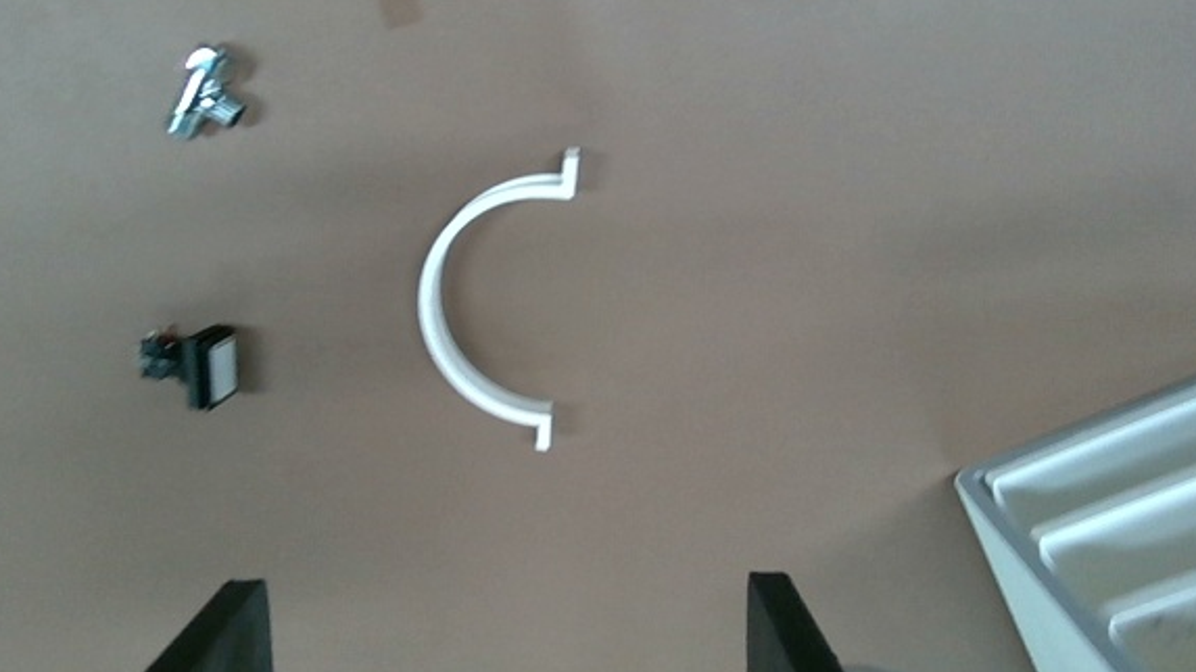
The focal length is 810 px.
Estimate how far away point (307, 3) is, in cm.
48.0
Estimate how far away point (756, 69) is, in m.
0.483
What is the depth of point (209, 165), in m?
0.512
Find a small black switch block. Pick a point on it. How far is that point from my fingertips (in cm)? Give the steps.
Where the fingertips would meet: at (513, 592), depth ≈ 16.4 cm
Small black switch block: at (197, 364), depth ≈ 52.0 cm
Forward = object depth - fingertip depth = 52.0 - 16.4 = 35.6 cm
Right of the fingertips ≈ -22.6 cm
Down from the fingertips ≈ -1.2 cm
Straight-line distance = sqrt(forward^2 + right^2 + down^2) = sqrt(35.6^2 + (-22.6)^2 + (-1.2)^2) = 42.2 cm
